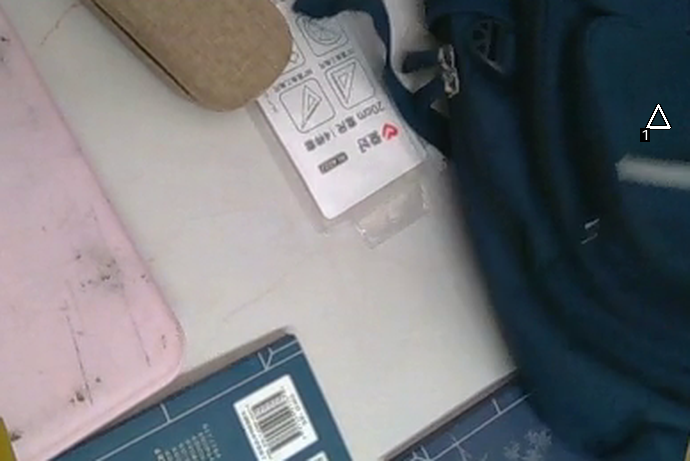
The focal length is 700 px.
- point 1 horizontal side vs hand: right
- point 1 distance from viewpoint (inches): 14.3
